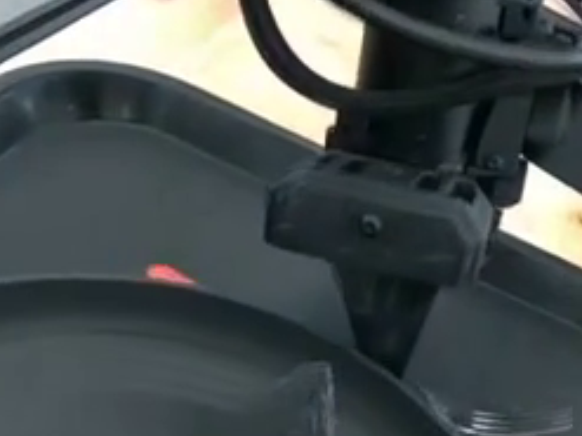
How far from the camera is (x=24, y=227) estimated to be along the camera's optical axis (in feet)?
1.065

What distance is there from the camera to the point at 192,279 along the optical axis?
1.072ft

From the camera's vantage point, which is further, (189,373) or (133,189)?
(133,189)

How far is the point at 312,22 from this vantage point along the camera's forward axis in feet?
1.739

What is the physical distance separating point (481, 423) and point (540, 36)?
16.1 centimetres

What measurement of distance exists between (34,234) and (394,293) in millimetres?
149

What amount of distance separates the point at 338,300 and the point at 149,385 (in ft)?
0.320

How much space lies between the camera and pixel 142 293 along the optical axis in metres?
0.284

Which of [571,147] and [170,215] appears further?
[170,215]

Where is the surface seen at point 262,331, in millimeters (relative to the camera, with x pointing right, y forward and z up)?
(-9, 291, -43)

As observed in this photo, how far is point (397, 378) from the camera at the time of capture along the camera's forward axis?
28.7 centimetres

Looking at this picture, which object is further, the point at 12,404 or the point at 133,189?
the point at 133,189

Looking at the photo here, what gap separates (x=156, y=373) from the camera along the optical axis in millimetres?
279

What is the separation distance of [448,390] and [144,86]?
0.205 metres

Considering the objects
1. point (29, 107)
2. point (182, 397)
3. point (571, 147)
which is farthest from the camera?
point (29, 107)

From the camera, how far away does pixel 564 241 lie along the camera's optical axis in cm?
42.4

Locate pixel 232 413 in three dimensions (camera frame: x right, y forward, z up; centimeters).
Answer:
(-2.0, 28.0, -7.1)

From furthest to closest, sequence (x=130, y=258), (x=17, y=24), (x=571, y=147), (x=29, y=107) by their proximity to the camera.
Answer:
(x=17, y=24) → (x=29, y=107) → (x=130, y=258) → (x=571, y=147)

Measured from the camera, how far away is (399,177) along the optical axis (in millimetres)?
189

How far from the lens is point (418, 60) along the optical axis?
223 mm

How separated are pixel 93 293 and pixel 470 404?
156 millimetres

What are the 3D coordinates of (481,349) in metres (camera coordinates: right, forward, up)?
(0.087, 0.340, -0.060)

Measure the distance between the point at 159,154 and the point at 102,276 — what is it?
4.43 inches
